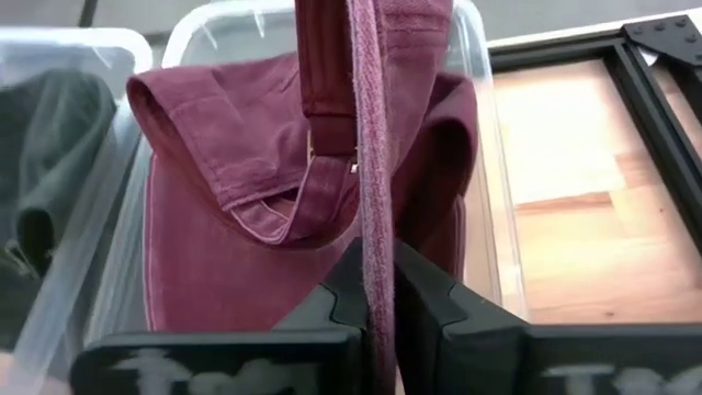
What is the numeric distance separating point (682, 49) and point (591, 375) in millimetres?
447

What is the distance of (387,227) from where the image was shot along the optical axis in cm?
7.8

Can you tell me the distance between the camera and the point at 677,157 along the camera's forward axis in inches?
11.66

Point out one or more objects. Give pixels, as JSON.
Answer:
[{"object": "maroon hat", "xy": [372, 209]}]

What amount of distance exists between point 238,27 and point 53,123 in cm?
13.5

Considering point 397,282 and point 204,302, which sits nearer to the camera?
point 397,282

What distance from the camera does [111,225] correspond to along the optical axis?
0.176 metres

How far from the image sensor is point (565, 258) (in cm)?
28.9

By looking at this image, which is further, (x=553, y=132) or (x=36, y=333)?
(x=553, y=132)

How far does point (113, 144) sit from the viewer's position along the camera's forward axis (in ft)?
0.635

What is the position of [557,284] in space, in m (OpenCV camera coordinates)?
(0.166, 0.070, 0.282)

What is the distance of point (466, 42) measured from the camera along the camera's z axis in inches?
7.93

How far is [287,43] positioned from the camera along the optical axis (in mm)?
251

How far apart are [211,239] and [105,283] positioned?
0.051m

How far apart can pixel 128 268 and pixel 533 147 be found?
33.0 cm

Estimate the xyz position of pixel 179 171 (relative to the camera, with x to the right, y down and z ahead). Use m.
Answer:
(-0.086, -0.012, 0.178)

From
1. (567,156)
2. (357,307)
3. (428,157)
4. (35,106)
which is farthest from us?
(567,156)

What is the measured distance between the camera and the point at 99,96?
22.2 centimetres
